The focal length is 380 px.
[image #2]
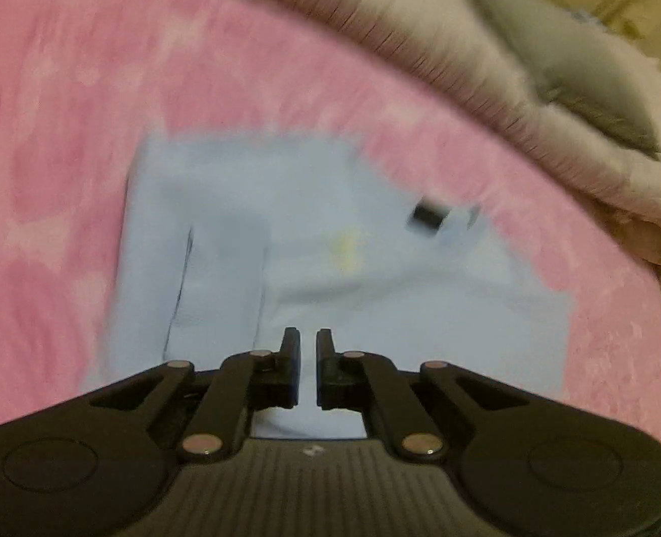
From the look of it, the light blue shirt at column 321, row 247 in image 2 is 28.9 cm from the camera.
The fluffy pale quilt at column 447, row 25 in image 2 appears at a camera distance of 43.7 cm.
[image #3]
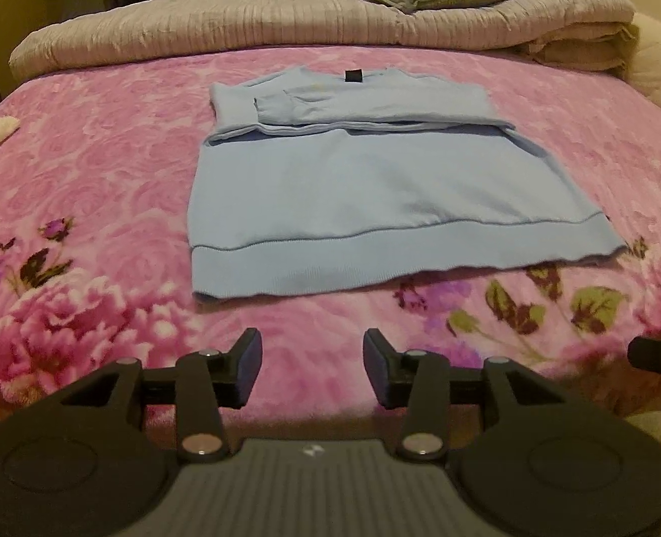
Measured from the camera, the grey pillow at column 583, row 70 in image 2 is 50.6 cm away.
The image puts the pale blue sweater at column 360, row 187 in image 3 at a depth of 37.7 cm.
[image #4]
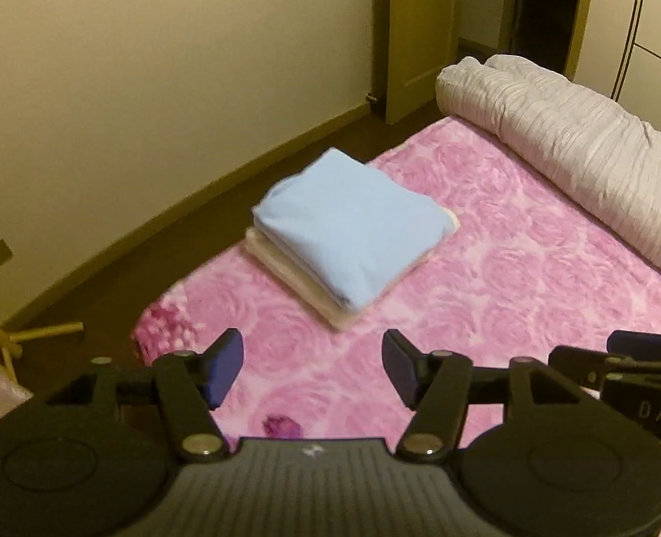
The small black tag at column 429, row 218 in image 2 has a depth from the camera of 37.8 cm.
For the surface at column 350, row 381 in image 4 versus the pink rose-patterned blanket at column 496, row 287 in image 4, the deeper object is the pink rose-patterned blanket at column 496, row 287 in image 4.
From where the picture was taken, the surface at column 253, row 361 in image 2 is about 10.1 cm away.
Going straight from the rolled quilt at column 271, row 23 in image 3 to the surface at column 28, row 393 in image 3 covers 86.6 cm.
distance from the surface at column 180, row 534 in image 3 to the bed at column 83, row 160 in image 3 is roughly 56.4 cm
